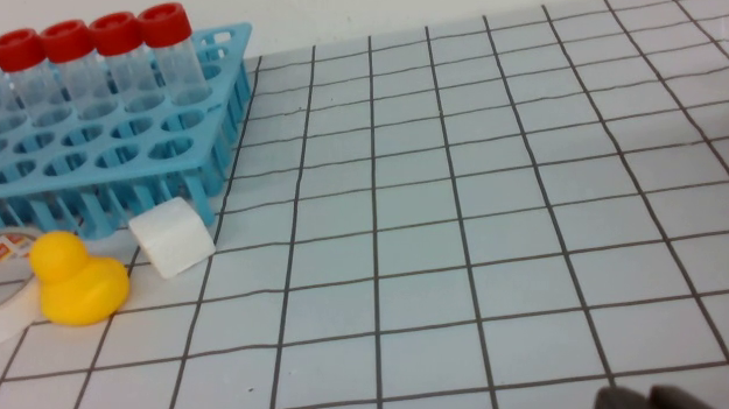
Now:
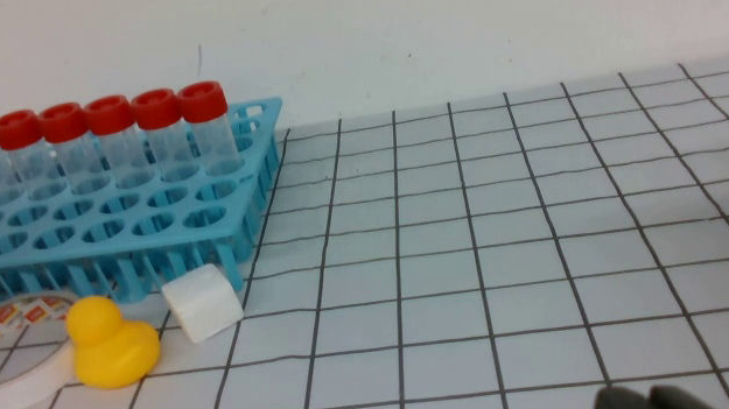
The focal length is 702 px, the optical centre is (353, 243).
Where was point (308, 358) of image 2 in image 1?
[282, 292]
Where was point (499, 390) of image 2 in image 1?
[476, 319]
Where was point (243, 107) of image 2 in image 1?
[210, 34]
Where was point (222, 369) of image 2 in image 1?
[194, 305]
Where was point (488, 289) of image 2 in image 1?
[465, 219]
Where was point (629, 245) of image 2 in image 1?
[609, 171]
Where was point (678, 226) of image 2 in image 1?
[659, 151]
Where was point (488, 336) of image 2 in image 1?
[465, 266]
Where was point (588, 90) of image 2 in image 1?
[570, 13]
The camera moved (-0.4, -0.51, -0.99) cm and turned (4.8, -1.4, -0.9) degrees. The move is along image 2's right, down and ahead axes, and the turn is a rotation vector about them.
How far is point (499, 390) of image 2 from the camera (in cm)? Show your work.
In image 1: (476, 319)
Lens distortion: small
Corrected for the turn = (476, 319) rotated by (-4.8, 1.4, 0.9) degrees = (494, 382)
Disparity in y = 382 - 390 = -8 px, too small to triangulate
Depth by eye: about 29.2 cm
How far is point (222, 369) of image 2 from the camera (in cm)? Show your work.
In image 1: (194, 305)
Lens distortion: small
Corrected for the turn = (194, 305) rotated by (-4.8, 1.4, 0.9) degrees = (209, 362)
Disparity in x = 209 - 222 = -13 px
Pixels from centre = 209 - 353 = -144 px
Depth = (focal length * move right - pixels from centre * move ahead) / disparity = (702 * (-0.4) - (-144) * (-0.99)) / (-13) = (-280.8 - 142.56) / (-13) = -423.36 / (-13) = 32.6 cm
